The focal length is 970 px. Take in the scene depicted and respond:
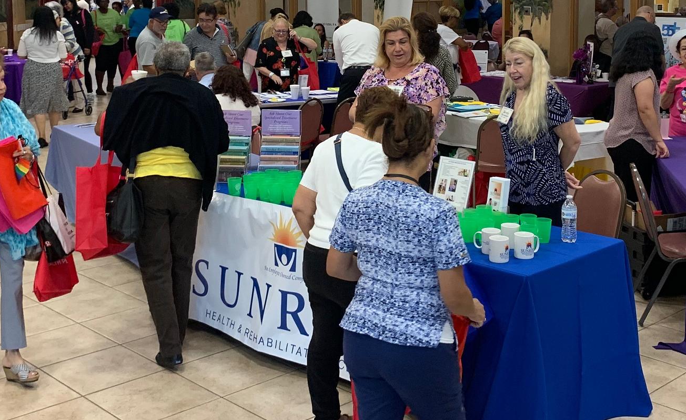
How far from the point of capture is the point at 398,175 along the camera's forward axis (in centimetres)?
264

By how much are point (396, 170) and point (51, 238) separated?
2.25 m

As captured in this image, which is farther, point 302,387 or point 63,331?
point 63,331

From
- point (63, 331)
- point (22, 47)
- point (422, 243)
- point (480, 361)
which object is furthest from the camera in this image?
point (22, 47)

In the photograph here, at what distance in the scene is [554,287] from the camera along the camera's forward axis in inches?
136

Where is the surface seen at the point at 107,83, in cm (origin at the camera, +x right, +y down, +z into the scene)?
(-387, -208, 1632)

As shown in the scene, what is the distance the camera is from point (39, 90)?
1012 cm

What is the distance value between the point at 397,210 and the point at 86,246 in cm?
235

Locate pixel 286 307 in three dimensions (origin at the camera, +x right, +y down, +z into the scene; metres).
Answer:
(-0.26, 0.45, 4.47)

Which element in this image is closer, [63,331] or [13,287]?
[13,287]

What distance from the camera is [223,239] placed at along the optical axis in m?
4.87

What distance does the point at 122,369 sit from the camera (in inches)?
182

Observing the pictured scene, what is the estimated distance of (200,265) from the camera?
5087mm

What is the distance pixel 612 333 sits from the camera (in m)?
3.72

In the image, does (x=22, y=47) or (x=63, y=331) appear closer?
(x=63, y=331)

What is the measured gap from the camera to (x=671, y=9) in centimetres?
1146

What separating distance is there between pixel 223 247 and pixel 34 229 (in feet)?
3.04

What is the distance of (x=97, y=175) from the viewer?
448 cm

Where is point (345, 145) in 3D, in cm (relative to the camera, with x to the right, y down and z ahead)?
(1, -22, 333)

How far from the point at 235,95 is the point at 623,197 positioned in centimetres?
261

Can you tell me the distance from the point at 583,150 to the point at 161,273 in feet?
11.5

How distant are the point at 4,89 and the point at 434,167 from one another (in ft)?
10.9

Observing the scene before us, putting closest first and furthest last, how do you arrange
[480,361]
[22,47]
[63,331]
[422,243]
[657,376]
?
[422,243]
[480,361]
[657,376]
[63,331]
[22,47]
